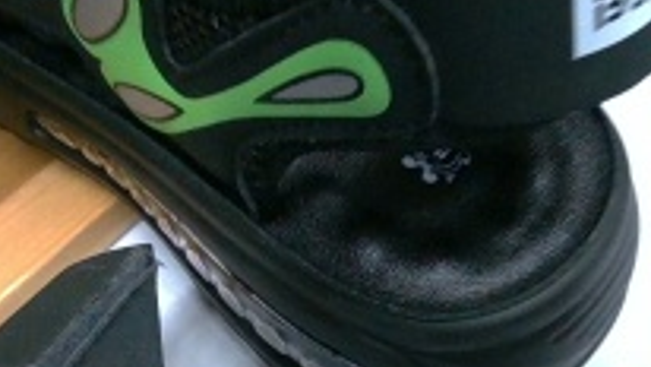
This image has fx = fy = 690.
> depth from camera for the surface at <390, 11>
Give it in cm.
7.9
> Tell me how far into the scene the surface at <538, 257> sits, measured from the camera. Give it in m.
0.100
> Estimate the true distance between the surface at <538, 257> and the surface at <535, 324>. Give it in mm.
10
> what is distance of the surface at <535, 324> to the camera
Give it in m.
0.098
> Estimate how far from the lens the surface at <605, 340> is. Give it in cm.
11.9
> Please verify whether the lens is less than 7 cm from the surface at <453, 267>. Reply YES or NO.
NO.
